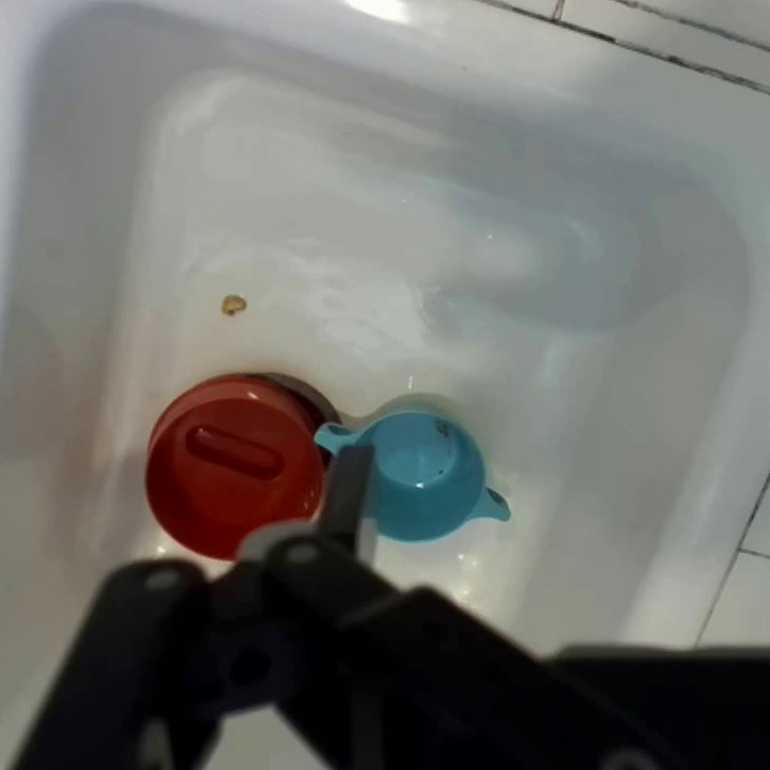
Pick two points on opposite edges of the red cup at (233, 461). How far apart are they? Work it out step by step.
Real size: about 13.1 cm
Endpoints: (150, 505), (312, 421)
Size in pixels = sqrt((312 - 150)^2 + (505 - 421)^2) = 182 px
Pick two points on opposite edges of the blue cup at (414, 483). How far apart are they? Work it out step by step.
Real size: about 9.5 cm
Endpoints: (396, 411), (428, 539)
Size in pixels = sqrt((428 - 396)^2 + (539 - 411)^2) = 132 px
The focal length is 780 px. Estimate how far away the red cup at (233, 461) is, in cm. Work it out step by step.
Depth = focal length * real size / size in pixels = 780 * 13.1 / 182 = 56.1 cm
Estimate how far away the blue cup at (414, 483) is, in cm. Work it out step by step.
Depth = focal length * real size / size in pixels = 780 * 9.5 / 132 = 56.1 cm
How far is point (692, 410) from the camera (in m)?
0.41
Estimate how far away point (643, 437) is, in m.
0.48
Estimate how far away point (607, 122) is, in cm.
34.2
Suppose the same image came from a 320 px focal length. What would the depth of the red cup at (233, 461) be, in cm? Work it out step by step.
Depth = focal length * real size / size in pixels = 320 * 13.1 / 182 = 23.0 cm
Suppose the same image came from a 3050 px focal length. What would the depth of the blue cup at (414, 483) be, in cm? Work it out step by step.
Depth = focal length * real size / size in pixels = 3050 * 9.5 / 132 = 219.5 cm
